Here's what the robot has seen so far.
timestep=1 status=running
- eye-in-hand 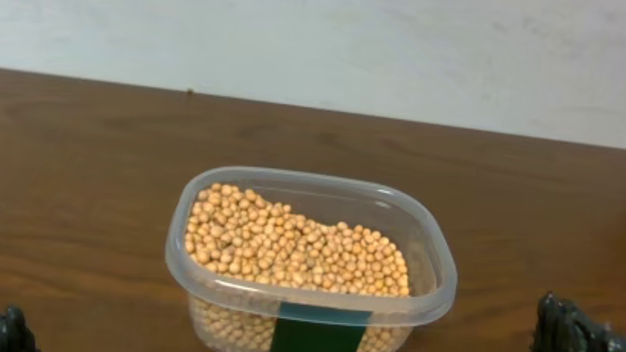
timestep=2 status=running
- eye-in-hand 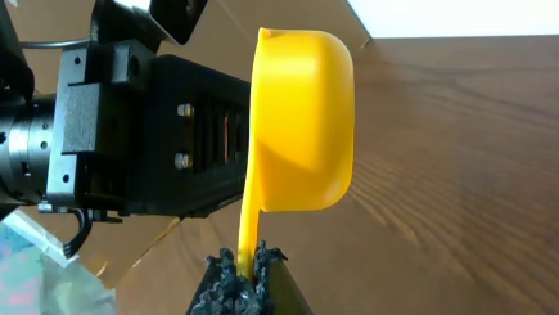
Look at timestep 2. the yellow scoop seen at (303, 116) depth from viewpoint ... 11.2 cm
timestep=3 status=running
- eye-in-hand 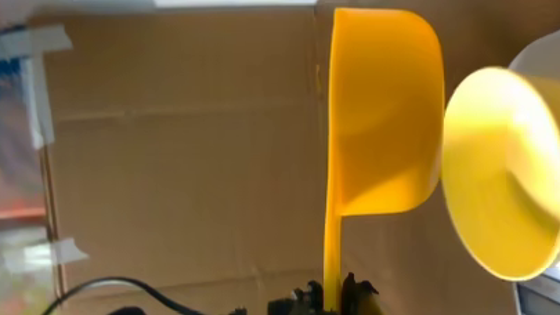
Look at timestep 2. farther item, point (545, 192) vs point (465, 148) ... Point (465, 148)
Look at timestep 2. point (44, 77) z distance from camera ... 70.2 cm
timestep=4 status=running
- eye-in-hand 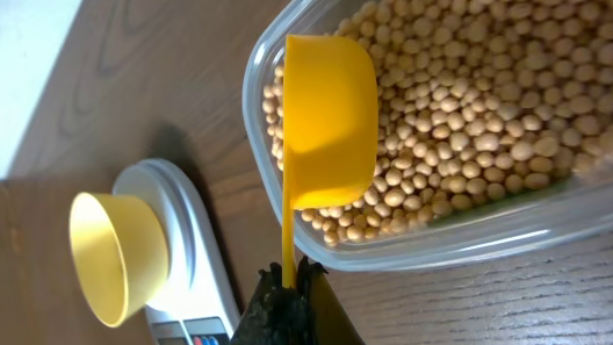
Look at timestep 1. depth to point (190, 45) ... 56.8 cm
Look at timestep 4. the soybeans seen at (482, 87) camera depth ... 14.9 cm
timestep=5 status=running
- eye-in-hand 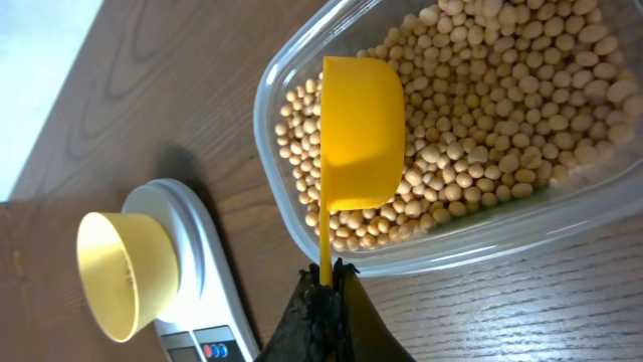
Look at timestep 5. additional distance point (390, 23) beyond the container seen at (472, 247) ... 3.3 cm
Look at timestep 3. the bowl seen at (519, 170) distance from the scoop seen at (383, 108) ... 22.0 cm
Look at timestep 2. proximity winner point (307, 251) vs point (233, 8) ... Point (307, 251)
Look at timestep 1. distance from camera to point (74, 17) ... 53.8 cm
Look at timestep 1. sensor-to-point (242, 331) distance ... 26.4 cm
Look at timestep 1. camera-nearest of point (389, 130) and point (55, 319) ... Point (55, 319)
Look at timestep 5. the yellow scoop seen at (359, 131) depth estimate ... 11.0 cm
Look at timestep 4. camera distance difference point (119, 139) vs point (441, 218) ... 30.0 cm
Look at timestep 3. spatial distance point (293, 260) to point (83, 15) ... 69.0 cm
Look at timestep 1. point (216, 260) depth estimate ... 25.4 cm
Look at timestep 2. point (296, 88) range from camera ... 11.3 cm
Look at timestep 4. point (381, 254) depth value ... 14.9 cm
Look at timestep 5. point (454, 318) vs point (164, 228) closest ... Point (454, 318)
